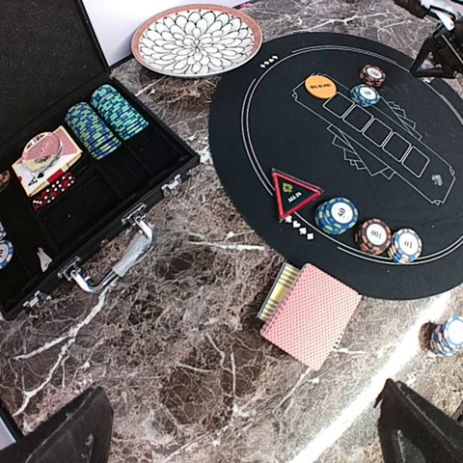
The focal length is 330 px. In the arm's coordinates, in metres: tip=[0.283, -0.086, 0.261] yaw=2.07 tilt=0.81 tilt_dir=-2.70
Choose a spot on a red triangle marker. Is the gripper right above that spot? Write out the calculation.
Red triangle marker: at (294, 193)
Where the gripper would land: (230, 375)
Gap right in the image ≈ 0.078 m
Gap up in the image ≈ 0.207 m
Image right, in the arm's axes = (cos(yaw), sin(yaw)) = (cos(2.07), sin(2.07)) = (-0.479, 0.878)
Image up, in the arm's axes = (-sin(yaw), cos(yaw)) = (-0.878, -0.479)
Move = gap right · image right + gap up · image up = 0.078 · (-0.479, 0.878) + 0.207 · (-0.878, -0.479) = (-0.219, -0.031) m
New position = tip + move = (0.283, -0.086) + (-0.219, -0.031) = (0.064, -0.117) m
Length of the move = √((-0.219)² + (-0.031)²) = 0.221 m
Lined up (within 0.02 m)? 0.221 ≥ 0.02, so no
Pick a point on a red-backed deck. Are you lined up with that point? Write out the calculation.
Red-backed deck: at (311, 314)
Where the gripper would land: (230, 375)
Gap right in the image ≈ 0.079 m
Gap up in the image ≈ 0.059 m
Image right, in the arm's axes = (cos(yaw), sin(yaw)) = (cos(2.07), sin(2.07)) = (-0.479, 0.878)
Image up, in the arm's axes = (-sin(yaw), cos(yaw)) = (-0.878, -0.479)
Move = gap right · image right + gap up · image up = 0.079 · (-0.479, 0.878) + 0.059 · (-0.878, -0.479) = (-0.090, 0.041) m
New position = tip + move = (0.283, -0.086) + (-0.090, 0.041) = (0.193, -0.045) m
Length of the move = √((-0.090)² + 0.041²) = 0.099 m
Lined up (within 0.02 m)? 0.099 ≥ 0.02, so no
